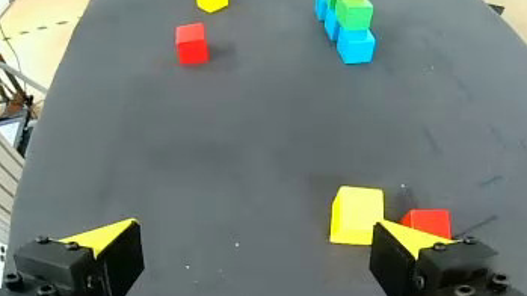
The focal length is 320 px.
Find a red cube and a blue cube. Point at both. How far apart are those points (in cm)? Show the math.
Red cube: at (189, 37), depth ≈ 31.4 cm
Blue cube: at (357, 44), depth ≈ 31.4 cm
Difference in the image plane ≈ 17.1 cm
Depth difference = 31.4 − 31.4 = 0.0 cm
Straight-line distance = √(difference in the image plane² + depth difference²) = √(17.1² + 0.0²) = 17.1 cm
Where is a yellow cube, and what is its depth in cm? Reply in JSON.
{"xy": [357, 206], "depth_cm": 19.3}
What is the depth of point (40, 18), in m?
1.874
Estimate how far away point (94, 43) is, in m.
0.364
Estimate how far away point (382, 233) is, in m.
0.092
